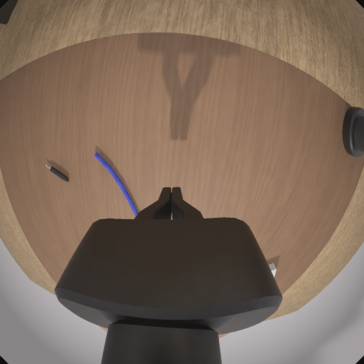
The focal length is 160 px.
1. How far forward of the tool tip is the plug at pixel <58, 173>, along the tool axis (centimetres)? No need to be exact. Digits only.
4
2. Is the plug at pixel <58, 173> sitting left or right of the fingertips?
left
